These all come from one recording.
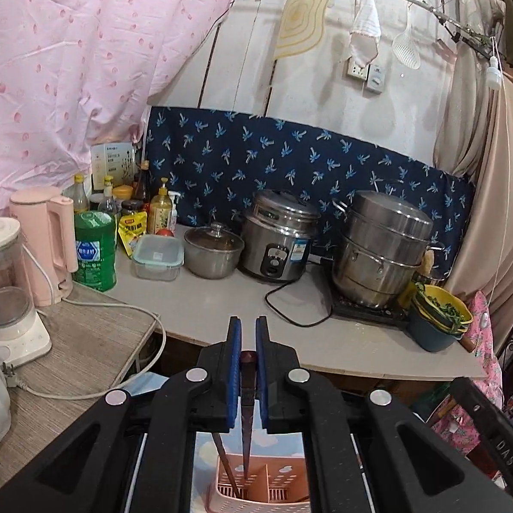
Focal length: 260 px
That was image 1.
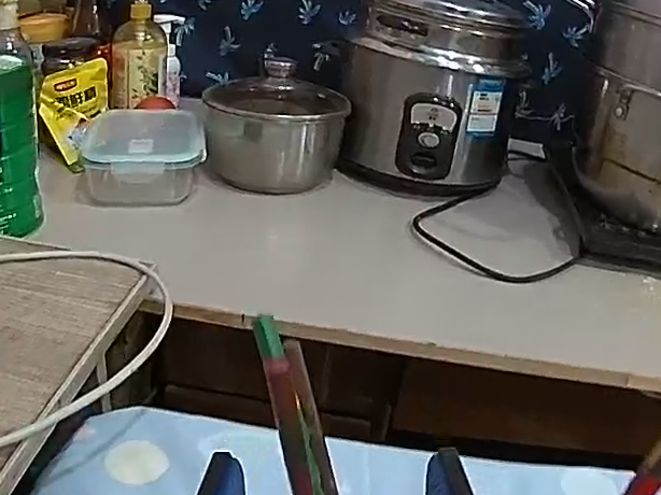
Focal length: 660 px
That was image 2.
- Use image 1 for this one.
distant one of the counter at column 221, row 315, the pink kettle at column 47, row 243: the counter
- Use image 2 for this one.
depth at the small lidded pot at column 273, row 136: 770 mm
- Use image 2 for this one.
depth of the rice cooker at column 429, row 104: 774 mm
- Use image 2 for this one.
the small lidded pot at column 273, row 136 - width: 171 mm
